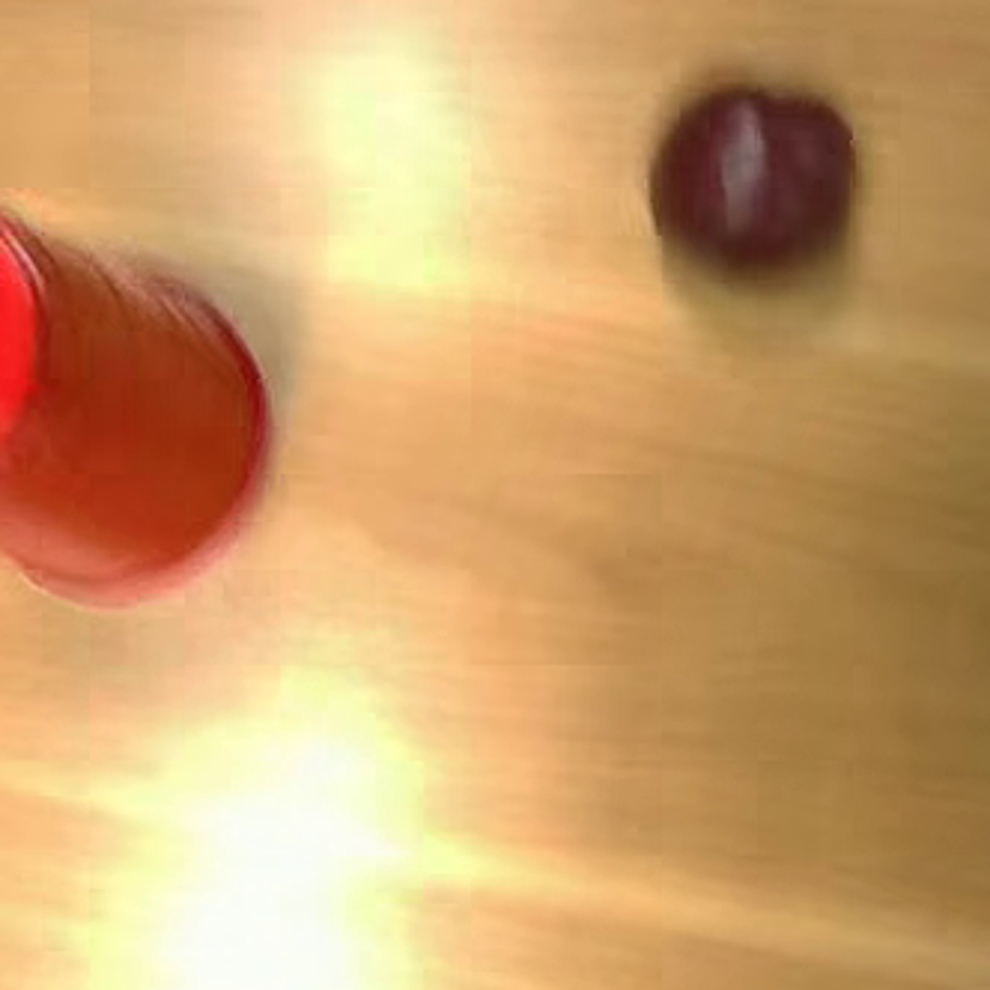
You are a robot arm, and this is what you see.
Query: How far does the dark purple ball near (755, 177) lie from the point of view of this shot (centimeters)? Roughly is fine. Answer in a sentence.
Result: The dark purple ball near (755, 177) lies at roughly 28cm from the camera.
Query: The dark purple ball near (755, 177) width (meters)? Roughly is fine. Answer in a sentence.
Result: The dark purple ball near (755, 177) is roughly 0.05m across.
